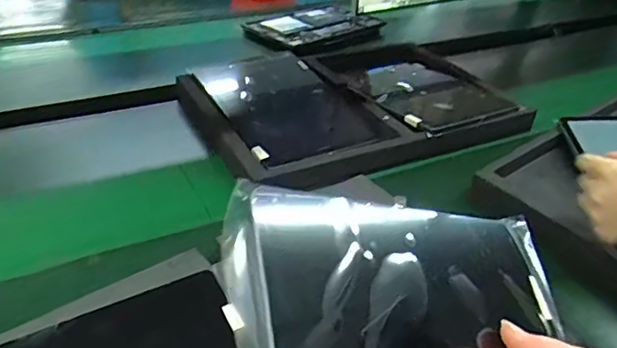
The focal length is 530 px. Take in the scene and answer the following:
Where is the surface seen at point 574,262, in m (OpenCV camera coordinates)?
(0.262, 0.087, 0.523)

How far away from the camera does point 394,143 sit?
676mm

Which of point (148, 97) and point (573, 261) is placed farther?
point (148, 97)

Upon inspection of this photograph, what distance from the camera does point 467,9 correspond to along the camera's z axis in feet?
7.467

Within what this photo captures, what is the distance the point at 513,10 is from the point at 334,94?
62.21 inches

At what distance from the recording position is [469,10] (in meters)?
2.264

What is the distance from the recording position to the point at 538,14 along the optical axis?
1928 mm

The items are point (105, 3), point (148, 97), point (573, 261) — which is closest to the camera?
point (573, 261)

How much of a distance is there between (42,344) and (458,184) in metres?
0.477

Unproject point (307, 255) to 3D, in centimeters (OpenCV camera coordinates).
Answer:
(-0.1, 3.3, 21.8)

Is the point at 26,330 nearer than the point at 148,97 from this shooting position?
Yes

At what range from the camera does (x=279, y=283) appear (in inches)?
7.98

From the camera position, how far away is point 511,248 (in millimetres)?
296

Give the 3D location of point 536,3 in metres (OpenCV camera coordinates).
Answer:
(0.828, -0.619, 1.924)

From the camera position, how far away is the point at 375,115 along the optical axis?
734 millimetres

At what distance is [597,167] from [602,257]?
88 millimetres

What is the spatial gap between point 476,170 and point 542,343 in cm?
39.6

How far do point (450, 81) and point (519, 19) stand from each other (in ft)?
4.631

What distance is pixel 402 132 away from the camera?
0.691m

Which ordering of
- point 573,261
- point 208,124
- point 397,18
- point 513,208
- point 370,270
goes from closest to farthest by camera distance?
point 370,270 < point 573,261 < point 513,208 < point 208,124 < point 397,18

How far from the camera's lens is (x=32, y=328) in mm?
389

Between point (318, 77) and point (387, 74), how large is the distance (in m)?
0.186

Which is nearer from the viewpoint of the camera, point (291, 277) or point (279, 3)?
point (291, 277)
